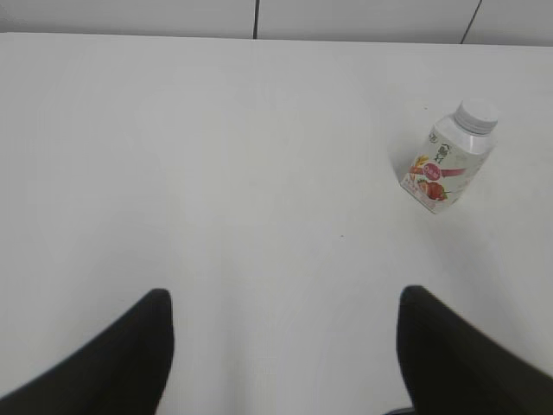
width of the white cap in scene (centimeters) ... 3.8
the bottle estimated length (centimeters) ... 12.6
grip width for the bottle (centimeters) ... 6.0
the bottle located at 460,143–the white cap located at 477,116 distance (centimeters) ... 2.9
